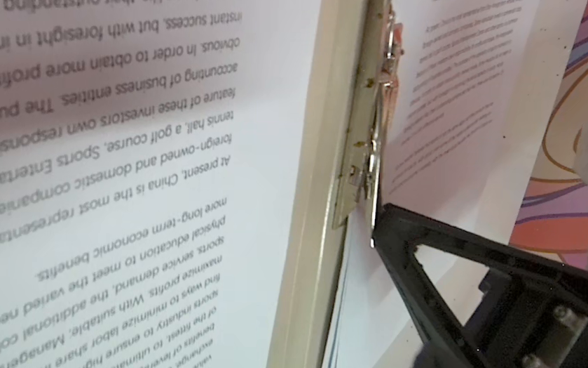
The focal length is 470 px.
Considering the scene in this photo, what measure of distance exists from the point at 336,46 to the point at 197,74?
0.218 ft

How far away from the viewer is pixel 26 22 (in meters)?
0.07

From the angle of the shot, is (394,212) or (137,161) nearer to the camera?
(137,161)

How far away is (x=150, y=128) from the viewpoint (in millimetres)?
111

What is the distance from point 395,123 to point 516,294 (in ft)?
0.26

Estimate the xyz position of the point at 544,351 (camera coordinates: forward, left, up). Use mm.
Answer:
(222, -89, -56)

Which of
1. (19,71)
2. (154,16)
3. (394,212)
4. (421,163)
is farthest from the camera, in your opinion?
(421,163)

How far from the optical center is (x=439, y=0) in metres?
0.23

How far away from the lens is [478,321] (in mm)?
236

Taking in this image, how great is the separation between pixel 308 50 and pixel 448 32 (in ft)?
0.39

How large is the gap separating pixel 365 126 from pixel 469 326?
96 millimetres

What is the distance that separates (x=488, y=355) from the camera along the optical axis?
229mm

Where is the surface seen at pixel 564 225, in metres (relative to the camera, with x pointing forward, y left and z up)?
(0.688, -0.310, -0.037)

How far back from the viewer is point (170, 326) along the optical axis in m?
0.15

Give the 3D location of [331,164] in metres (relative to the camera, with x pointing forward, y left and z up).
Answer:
(0.197, -0.013, 0.008)

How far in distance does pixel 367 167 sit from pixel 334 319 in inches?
3.17

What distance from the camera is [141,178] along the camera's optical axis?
114mm

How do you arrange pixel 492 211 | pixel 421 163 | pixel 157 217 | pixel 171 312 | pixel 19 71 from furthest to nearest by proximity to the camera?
1. pixel 492 211
2. pixel 421 163
3. pixel 171 312
4. pixel 157 217
5. pixel 19 71

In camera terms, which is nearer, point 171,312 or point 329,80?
point 171,312

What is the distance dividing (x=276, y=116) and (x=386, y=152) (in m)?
0.10

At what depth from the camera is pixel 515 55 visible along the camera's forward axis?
1.251 ft

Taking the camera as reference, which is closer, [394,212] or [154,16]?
[154,16]

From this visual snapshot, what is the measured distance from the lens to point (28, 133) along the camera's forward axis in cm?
8.4
